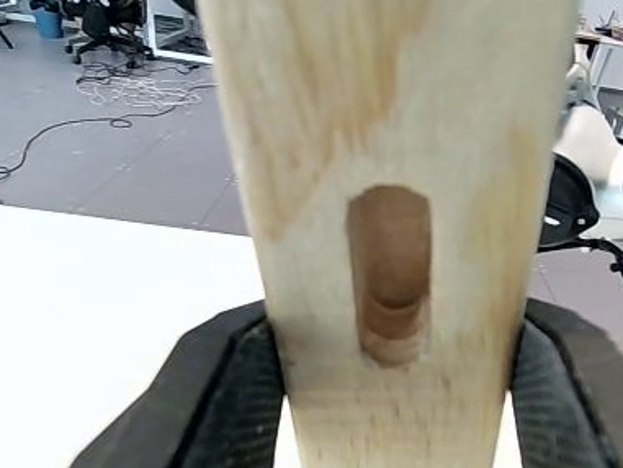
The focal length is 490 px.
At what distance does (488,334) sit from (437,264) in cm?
1.6

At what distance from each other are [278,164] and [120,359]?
450 mm

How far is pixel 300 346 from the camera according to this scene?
8.2 centimetres

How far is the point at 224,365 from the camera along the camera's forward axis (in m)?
0.07

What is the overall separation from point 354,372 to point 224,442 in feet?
0.08

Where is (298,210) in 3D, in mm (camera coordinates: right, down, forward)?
(-2, -3, 69)

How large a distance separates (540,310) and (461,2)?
0.05m

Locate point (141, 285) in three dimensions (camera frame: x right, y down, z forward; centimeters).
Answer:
(-17.9, 5.7, 56.3)

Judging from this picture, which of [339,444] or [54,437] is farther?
[54,437]

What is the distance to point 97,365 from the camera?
0.46 m

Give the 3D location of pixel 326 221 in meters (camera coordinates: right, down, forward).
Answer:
(0.002, -0.002, 0.069)

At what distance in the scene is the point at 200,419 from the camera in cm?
6.2

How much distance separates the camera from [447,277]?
2.70 inches

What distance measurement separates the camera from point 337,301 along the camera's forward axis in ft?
0.25

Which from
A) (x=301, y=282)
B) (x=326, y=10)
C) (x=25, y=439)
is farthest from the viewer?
(x=25, y=439)

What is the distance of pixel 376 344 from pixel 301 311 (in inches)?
0.52

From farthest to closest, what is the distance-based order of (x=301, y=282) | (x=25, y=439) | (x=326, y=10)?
(x=25, y=439) → (x=301, y=282) → (x=326, y=10)

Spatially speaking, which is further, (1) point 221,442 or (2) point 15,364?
(2) point 15,364

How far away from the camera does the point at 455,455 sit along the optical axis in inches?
3.52

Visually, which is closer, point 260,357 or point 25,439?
point 260,357

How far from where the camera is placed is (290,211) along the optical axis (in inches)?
2.72

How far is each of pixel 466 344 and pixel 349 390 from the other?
0.075 feet

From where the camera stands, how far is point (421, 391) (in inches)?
3.22
